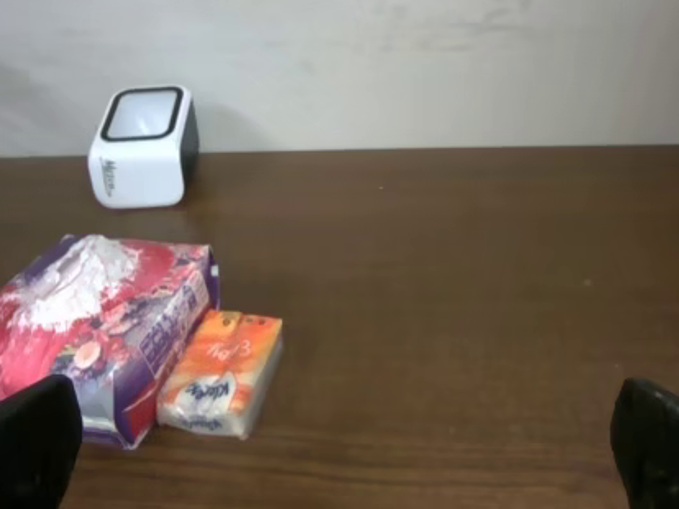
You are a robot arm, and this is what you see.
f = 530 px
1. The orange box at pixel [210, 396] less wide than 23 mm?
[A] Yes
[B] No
[B]
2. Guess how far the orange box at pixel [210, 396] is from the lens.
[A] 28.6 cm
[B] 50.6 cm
[A]
